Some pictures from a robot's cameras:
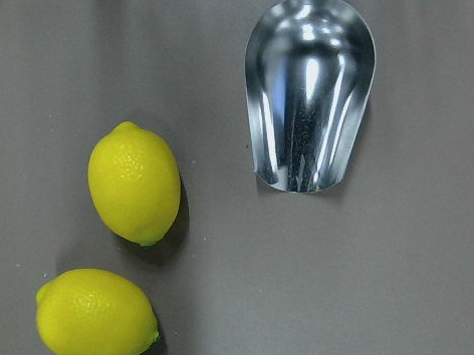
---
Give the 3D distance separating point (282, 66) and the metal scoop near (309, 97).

1.2 inches

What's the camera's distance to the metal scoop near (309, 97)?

14.0 inches

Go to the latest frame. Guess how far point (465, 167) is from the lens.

14.7 inches

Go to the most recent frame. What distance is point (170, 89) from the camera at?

15.5 inches

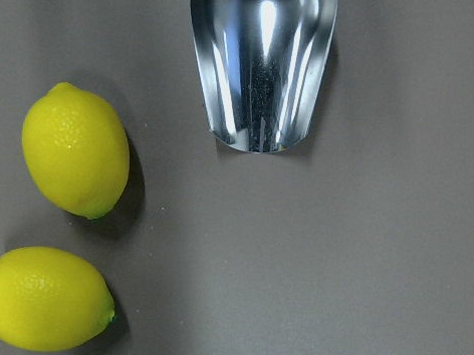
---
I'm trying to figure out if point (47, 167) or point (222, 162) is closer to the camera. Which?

Point (47, 167)

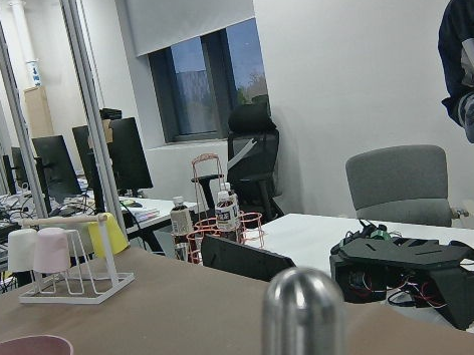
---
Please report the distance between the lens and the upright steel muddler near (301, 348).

4.2 inches

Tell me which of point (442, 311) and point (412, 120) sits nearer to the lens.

Point (442, 311)

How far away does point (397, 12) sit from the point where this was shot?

95.8 inches

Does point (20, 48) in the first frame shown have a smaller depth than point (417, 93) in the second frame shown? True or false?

False

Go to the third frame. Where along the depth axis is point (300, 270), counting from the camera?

4.7 inches

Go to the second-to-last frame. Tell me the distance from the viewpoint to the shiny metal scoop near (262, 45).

12.6 inches

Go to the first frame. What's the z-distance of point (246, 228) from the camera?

15.2 inches

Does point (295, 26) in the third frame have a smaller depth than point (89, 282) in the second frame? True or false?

False

